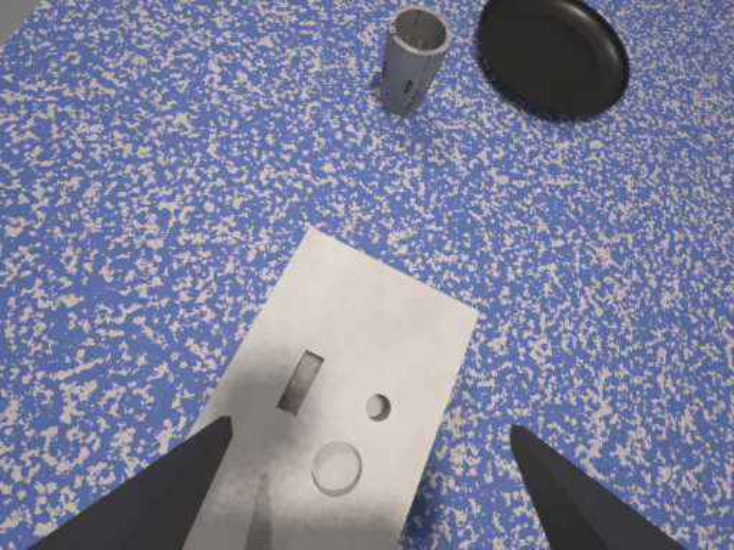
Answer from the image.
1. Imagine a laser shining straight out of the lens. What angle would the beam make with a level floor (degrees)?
about 72°
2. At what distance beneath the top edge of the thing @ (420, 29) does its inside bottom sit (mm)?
about 64 millimeters
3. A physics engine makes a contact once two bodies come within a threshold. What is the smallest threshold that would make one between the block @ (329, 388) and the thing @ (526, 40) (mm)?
about 228 millimeters
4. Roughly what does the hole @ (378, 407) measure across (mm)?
about 13 millimeters
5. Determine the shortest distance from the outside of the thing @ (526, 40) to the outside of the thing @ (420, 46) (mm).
about 73 millimeters
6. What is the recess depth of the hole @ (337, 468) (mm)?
about 9 millimeters
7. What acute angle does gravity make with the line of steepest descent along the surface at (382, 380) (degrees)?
about 90°
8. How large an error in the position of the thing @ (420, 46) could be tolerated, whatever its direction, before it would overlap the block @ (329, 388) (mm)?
about 151 millimeters
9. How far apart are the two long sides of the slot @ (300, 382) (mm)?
about 11 millimeters
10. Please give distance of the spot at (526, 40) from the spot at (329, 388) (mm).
about 397 millimeters
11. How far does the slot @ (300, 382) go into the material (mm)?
about 15 millimeters
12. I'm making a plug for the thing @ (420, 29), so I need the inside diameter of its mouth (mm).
about 39 millimeters
